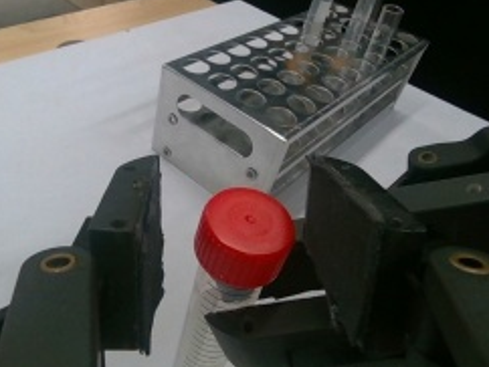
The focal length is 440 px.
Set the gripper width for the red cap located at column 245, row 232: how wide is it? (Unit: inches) approximately 0.7 in
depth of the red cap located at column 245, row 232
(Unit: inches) approximately 3.6 in
